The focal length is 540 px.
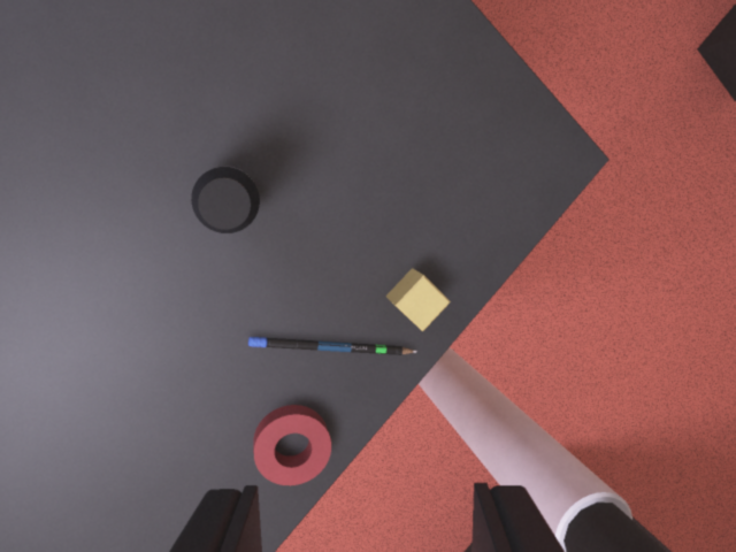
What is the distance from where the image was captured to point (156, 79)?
1.288ft

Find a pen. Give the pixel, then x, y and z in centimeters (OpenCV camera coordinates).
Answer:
(328,346), at (-3.4, 6.0, 45.6)

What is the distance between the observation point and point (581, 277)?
5.188 feet

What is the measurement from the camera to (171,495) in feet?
1.505

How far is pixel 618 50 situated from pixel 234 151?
140.9 centimetres

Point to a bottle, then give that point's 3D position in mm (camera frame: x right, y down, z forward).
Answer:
(225, 199), at (-84, -45, 318)

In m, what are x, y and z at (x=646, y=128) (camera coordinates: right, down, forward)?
(0.794, -0.421, 1.532)

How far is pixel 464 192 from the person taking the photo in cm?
46.4

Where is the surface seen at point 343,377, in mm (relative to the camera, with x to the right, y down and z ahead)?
(-22, 89, 473)

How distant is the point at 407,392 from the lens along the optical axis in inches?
19.29

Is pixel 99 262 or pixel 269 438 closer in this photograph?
pixel 99 262

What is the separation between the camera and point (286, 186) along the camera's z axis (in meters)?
0.429

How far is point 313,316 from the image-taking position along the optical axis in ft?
1.494

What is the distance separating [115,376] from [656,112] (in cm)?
159.5

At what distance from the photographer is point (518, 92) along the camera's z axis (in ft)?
1.499

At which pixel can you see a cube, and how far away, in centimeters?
[418,299], 43.8 centimeters

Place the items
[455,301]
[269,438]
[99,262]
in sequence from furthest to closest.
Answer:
[455,301] > [269,438] > [99,262]

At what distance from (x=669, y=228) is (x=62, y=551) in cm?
168.9

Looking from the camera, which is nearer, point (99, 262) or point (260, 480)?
point (99, 262)

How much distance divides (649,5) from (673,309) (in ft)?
2.918
